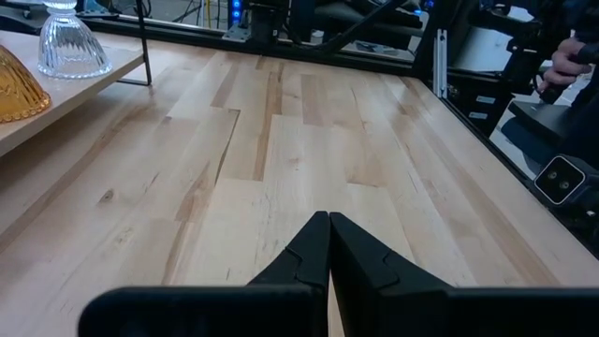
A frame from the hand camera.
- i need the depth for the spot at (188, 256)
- 19.3 cm.
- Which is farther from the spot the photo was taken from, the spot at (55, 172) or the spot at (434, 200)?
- The spot at (434, 200).
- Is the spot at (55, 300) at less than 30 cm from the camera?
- Yes.
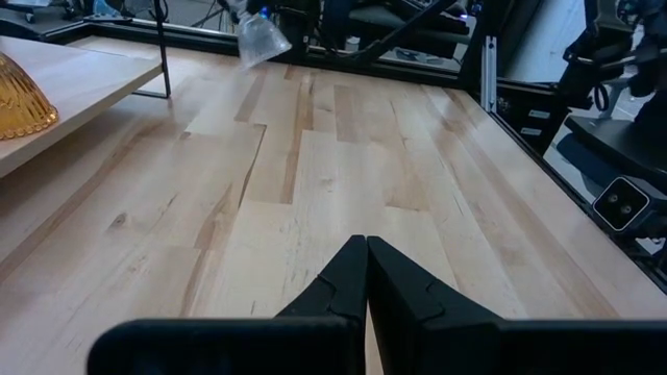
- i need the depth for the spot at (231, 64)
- 52.3 cm.
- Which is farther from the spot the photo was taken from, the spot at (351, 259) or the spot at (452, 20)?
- The spot at (452, 20).
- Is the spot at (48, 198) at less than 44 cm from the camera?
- Yes.
